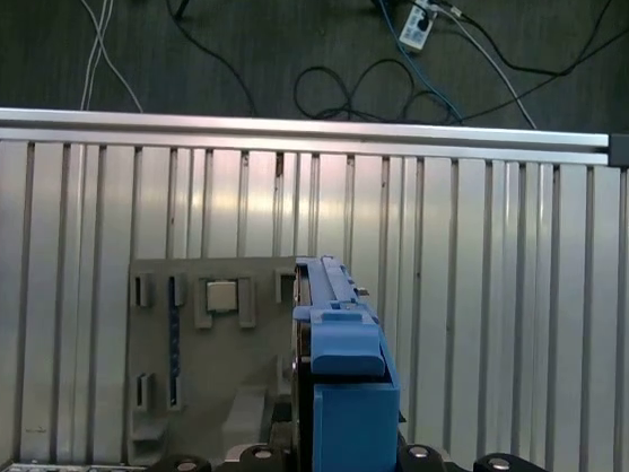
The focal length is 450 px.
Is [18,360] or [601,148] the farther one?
[601,148]

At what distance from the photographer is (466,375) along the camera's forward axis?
505mm

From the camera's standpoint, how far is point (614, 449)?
51.3cm

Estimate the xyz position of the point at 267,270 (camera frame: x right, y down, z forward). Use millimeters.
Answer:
(-52, 38, 493)

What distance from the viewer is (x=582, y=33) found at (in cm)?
144.0

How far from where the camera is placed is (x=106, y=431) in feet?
1.575

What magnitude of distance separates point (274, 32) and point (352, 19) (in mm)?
242

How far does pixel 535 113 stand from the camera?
4.629ft

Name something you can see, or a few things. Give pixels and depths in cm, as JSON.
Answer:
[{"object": "grey fixture", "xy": [210, 360], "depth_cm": 48.4}, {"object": "disk", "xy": [342, 370], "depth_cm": 10.6}, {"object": "power strip", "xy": [425, 2], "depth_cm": 138.6}]

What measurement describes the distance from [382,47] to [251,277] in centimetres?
113.5

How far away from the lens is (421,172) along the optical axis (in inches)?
20.53

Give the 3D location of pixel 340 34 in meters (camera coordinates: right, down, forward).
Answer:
(0.079, -0.616, 1.389)

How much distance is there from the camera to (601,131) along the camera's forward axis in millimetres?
1422

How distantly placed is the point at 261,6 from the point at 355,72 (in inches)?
13.86

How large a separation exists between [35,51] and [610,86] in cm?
178.1

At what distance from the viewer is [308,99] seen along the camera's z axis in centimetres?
137.1

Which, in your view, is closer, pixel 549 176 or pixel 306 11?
pixel 549 176
